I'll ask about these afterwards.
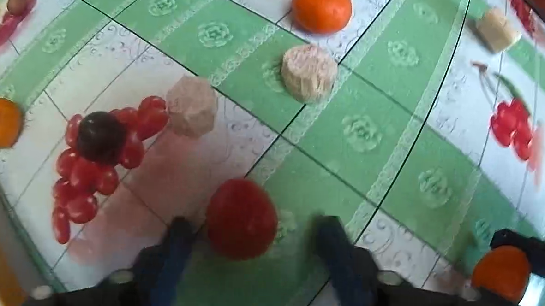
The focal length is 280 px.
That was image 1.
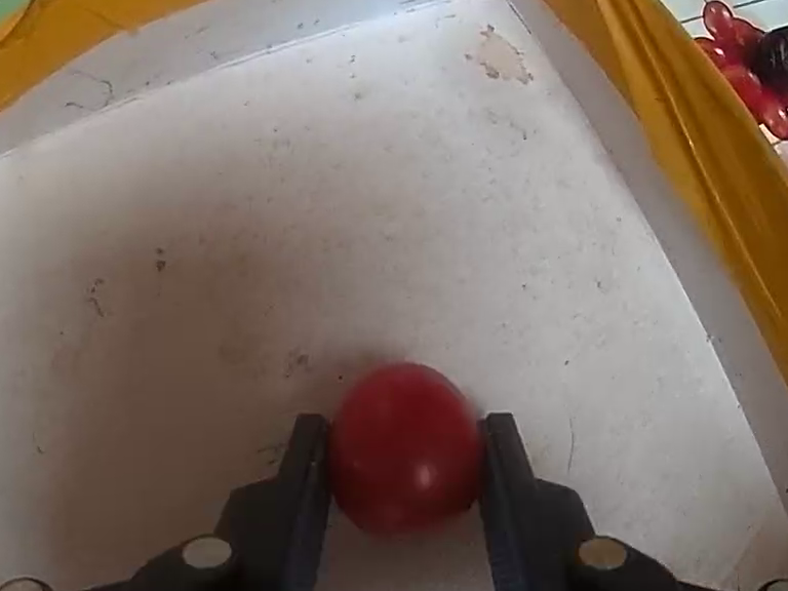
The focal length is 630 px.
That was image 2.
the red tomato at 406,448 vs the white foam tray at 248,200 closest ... The red tomato
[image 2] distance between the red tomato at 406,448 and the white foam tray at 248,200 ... 7.1 centimeters
